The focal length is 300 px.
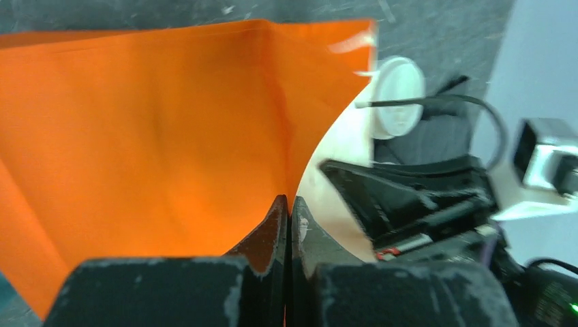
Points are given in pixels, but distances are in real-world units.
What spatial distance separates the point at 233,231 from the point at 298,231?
0.738 feet

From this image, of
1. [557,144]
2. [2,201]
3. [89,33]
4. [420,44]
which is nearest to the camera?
[557,144]

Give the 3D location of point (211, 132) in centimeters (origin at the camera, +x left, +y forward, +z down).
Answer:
(8.0, 28.8, -3.1)

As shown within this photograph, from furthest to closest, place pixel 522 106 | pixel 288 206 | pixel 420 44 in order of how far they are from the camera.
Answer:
pixel 522 106 > pixel 420 44 > pixel 288 206

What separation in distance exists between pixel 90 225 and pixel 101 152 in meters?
0.065

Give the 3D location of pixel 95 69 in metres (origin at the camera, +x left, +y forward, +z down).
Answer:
(0.160, 0.234, -0.077)

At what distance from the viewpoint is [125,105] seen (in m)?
0.250

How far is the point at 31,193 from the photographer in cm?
23.0

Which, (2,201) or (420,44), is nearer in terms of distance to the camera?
(2,201)

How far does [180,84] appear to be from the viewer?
26.8 cm

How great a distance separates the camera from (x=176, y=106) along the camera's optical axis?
0.270 meters

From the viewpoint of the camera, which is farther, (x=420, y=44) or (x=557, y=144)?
(x=420, y=44)

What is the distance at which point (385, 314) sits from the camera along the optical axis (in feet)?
0.098

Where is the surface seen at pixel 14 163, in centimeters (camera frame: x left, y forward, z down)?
(21.2, 22.1, -0.1)

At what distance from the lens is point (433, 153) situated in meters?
0.528

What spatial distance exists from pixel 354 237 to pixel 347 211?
0.079 feet

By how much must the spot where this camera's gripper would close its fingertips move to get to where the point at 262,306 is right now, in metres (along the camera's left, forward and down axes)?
(0.003, -0.100, 0.005)

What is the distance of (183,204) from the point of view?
29.0 centimetres

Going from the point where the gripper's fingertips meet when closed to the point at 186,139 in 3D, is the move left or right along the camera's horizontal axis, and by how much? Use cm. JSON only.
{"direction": "left", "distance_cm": 10.1}

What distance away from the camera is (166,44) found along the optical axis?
0.257 metres

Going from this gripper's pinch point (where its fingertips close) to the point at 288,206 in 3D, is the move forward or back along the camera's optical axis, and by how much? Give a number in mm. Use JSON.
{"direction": "back", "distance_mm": 21}

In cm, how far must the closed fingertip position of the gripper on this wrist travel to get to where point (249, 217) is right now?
17.0

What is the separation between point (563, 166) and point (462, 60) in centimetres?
45.1

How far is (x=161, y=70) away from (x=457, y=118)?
0.523 metres

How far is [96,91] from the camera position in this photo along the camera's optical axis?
0.779ft
